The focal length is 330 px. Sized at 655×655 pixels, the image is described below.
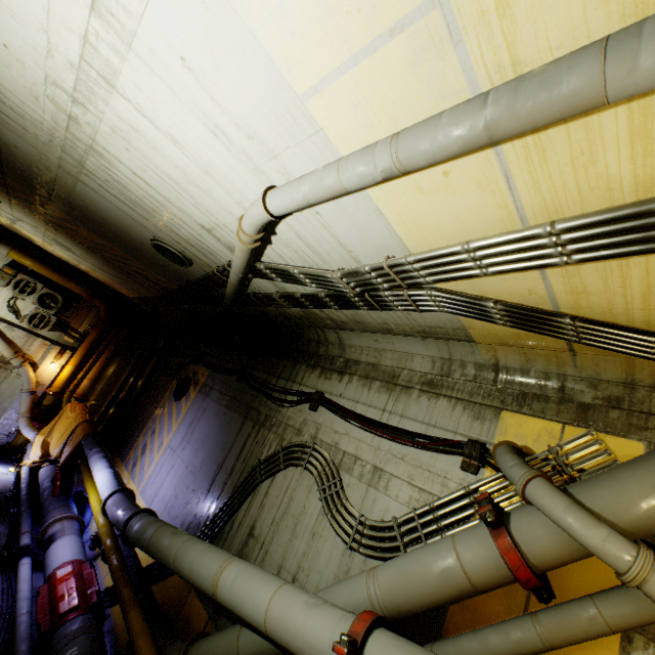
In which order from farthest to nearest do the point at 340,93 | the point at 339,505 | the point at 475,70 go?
the point at 339,505, the point at 340,93, the point at 475,70

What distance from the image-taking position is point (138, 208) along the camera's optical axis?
5.21m

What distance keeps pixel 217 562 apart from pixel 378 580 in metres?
2.19

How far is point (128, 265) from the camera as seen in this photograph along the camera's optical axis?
9203 millimetres

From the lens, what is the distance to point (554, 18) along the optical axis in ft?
4.62

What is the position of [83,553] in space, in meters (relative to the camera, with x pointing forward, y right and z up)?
(7.40, -5.52, -5.10)

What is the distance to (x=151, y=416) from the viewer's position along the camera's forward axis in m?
10.8

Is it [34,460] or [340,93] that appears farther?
[34,460]

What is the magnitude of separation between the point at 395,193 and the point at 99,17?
2.51 meters

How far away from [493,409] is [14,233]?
56.3 ft

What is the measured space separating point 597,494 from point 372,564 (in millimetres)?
2768

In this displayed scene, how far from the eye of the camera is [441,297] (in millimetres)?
3529

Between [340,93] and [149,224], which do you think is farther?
[149,224]

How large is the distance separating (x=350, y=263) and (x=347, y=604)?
3.70 m

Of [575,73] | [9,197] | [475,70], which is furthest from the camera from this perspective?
[9,197]

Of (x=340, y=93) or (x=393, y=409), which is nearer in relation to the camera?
(x=340, y=93)

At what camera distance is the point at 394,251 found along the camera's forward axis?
3357 mm

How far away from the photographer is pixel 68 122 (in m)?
3.82

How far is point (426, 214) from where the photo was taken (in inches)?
107

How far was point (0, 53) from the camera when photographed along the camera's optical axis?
3.23 m

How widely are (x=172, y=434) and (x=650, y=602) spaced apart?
9671 mm

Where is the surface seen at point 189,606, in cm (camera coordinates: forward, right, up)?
(568, -239, -484)

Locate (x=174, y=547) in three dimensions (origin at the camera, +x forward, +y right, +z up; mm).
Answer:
(4875, -2278, -3268)
